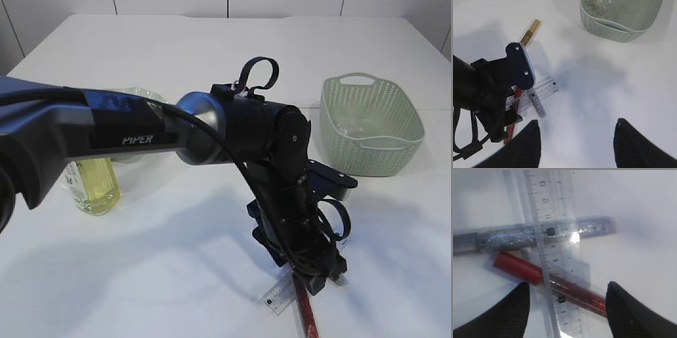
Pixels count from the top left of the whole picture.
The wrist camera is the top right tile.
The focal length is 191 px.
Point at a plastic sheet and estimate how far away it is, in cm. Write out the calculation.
Pixel: (599, 4)
Edges: (587, 8), (610, 8)
Size in the image = 610 - 587 = 23 px
True size ~ 5.5 cm
Depth = focal length * true size / size in the image = 191 * 5.5 / 23 = 45.7 cm
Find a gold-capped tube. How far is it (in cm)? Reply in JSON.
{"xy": [530, 30], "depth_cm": 42.8}
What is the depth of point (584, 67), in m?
0.43
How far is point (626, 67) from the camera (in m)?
0.44
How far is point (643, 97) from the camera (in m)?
0.42
